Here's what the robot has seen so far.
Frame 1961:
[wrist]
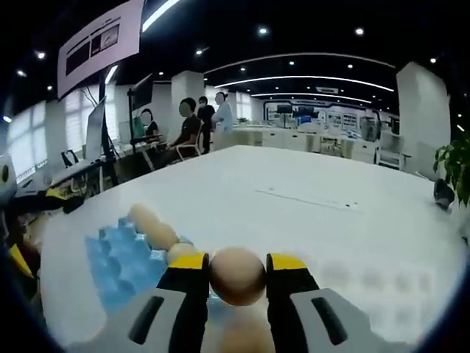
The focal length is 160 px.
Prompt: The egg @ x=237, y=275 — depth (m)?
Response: around 0.08 m

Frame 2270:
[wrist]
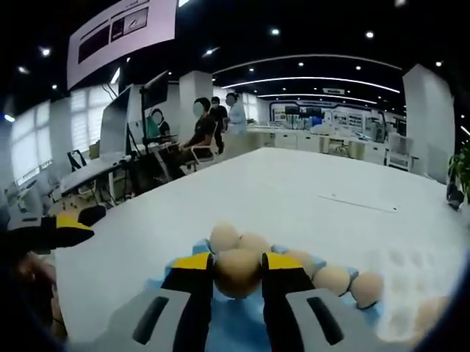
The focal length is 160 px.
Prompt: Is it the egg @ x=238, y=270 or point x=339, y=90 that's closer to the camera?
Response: the egg @ x=238, y=270

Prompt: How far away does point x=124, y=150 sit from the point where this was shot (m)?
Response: around 0.38 m

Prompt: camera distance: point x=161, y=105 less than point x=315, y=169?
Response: no

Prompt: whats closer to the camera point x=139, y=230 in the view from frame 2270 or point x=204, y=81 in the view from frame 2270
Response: point x=139, y=230 in the view from frame 2270

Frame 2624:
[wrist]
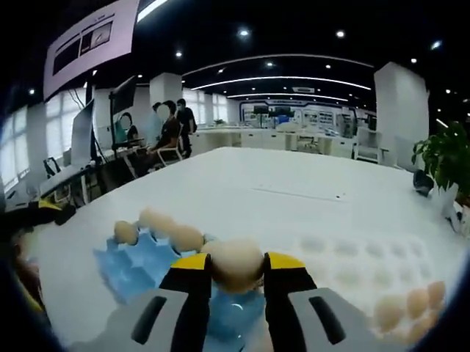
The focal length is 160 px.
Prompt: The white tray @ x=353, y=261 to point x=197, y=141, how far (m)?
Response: around 3.20 m

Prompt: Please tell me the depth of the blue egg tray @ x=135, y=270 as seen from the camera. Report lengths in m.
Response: around 0.13 m

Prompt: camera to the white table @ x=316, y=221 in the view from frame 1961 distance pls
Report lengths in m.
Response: around 0.26 m

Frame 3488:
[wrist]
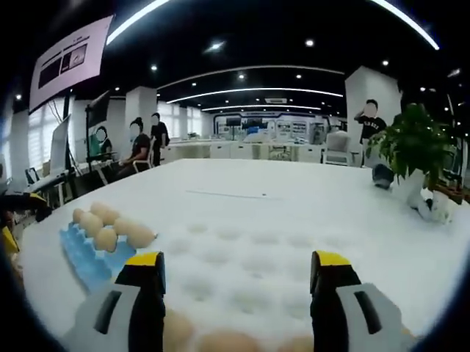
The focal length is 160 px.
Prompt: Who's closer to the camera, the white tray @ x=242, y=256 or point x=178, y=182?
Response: the white tray @ x=242, y=256

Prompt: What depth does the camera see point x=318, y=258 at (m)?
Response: around 0.08 m

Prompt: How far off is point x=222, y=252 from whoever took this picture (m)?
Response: around 0.19 m

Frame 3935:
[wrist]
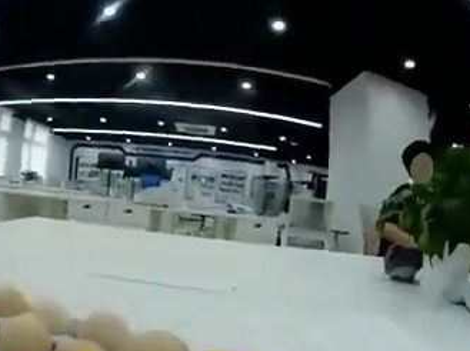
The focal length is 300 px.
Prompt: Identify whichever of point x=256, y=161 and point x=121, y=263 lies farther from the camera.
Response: point x=256, y=161

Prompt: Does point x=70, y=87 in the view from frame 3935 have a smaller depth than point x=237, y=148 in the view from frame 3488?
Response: no

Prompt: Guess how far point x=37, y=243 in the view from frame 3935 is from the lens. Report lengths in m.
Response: around 0.56 m

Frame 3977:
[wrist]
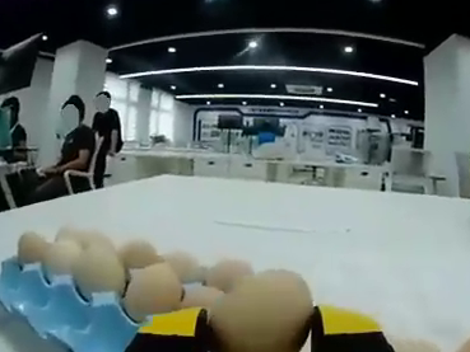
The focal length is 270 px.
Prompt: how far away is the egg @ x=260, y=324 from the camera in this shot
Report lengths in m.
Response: around 0.10 m

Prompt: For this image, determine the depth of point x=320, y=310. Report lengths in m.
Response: around 0.09 m

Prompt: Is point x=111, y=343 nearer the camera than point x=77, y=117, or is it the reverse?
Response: point x=111, y=343

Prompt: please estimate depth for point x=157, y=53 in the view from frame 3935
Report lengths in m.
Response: around 3.89 m

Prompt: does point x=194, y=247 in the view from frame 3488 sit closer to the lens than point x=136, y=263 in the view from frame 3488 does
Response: no

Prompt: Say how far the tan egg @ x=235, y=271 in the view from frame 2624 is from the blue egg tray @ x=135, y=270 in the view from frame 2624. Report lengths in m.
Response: around 0.13 m

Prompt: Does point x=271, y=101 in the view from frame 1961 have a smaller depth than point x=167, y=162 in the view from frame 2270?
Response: no

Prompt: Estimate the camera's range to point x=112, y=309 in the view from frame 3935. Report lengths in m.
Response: around 0.31 m

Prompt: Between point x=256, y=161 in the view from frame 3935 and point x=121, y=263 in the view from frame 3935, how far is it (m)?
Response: around 5.10 m

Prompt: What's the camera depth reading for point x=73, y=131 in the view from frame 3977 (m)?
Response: around 2.01 m

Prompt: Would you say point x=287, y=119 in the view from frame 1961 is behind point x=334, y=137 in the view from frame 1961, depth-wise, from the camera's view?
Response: yes

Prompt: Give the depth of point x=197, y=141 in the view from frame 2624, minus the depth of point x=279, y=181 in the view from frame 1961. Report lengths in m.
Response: 2.61 m

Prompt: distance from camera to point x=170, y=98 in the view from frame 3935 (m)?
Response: around 4.96 m

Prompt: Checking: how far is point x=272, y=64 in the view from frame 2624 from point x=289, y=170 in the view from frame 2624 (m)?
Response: around 4.39 m

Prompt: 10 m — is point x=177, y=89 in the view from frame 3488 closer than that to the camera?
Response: yes

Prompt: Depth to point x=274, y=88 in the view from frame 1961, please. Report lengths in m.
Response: around 5.15 m

